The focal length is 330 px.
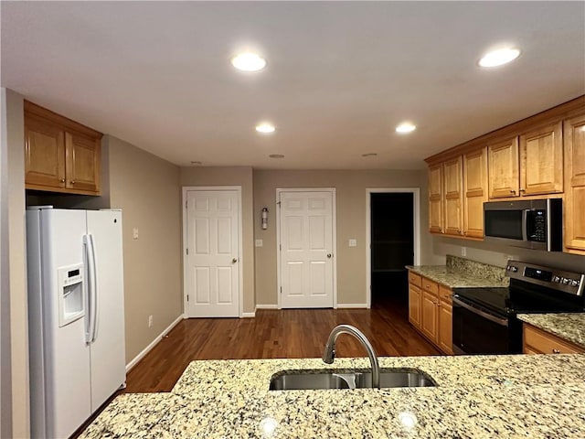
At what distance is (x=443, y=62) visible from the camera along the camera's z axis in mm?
1634

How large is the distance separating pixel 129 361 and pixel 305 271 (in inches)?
116

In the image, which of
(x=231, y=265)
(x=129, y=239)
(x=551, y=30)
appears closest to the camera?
(x=551, y=30)

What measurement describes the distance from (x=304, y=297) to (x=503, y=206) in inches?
136

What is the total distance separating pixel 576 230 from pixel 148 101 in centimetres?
304

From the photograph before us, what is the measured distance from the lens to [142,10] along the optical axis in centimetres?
118

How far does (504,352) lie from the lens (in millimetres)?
2473

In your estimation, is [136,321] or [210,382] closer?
[210,382]

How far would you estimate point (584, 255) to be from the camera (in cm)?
240

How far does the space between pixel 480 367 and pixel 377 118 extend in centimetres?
184

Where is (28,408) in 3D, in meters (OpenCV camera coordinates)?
(-1.68, 1.20, 2.08)

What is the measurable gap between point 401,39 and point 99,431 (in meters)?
1.74

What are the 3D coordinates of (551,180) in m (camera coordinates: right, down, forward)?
(1.94, -0.29, 2.44)

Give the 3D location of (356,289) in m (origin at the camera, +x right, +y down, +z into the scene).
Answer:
(1.09, 1.20, 5.58)

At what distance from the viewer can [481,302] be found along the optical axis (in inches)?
110

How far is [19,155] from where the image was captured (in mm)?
2047

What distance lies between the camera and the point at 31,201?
3.07 m

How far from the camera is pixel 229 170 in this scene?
5.08 meters

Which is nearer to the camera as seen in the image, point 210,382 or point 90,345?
point 210,382

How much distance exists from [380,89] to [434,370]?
1563 millimetres

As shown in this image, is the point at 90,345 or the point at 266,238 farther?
the point at 266,238

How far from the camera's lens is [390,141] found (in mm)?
3398

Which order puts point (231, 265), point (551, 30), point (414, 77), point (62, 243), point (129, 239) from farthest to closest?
point (231, 265)
point (129, 239)
point (62, 243)
point (414, 77)
point (551, 30)
